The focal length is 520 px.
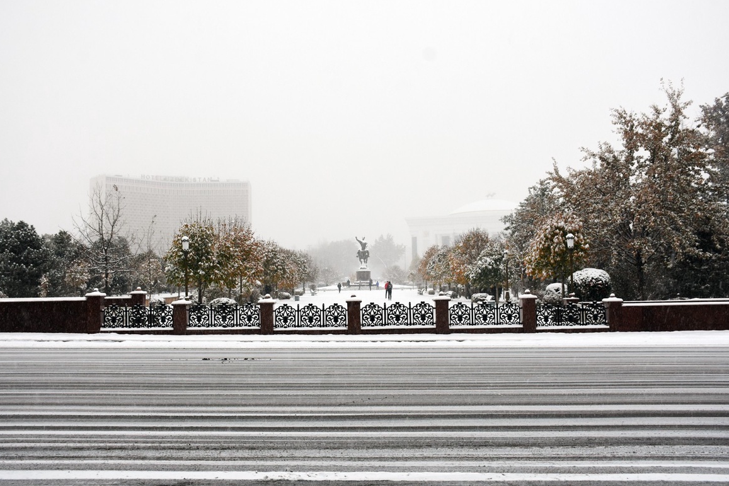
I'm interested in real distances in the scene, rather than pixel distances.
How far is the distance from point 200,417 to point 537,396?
5.07 metres

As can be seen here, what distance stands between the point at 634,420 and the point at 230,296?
3146 centimetres

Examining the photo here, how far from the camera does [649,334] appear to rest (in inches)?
672

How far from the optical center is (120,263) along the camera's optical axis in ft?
130

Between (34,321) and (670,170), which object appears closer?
(34,321)

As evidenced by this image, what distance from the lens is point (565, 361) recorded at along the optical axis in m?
11.9

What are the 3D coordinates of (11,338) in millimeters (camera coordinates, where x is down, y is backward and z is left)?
(3187, -17270, 11833)

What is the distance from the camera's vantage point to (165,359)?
1269 cm

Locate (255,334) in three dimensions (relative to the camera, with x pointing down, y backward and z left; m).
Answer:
(3.13, -17.71, 3.74)

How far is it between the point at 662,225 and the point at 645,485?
78.6 ft

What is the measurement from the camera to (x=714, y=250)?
27.5 meters

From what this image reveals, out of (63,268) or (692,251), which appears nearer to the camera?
(692,251)

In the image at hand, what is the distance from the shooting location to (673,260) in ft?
92.1

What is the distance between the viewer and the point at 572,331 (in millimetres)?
17680

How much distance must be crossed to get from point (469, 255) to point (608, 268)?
45.3 feet

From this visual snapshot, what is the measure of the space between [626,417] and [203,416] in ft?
18.6

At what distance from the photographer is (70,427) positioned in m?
6.64

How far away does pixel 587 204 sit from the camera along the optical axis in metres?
28.5

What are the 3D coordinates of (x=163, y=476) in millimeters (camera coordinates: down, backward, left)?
(2263, -5018, 1951)

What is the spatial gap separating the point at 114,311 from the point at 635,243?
23450 mm

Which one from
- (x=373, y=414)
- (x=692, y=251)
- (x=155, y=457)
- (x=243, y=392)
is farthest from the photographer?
(x=692, y=251)

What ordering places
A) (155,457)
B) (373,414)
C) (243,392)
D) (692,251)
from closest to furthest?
1. (155,457)
2. (373,414)
3. (243,392)
4. (692,251)
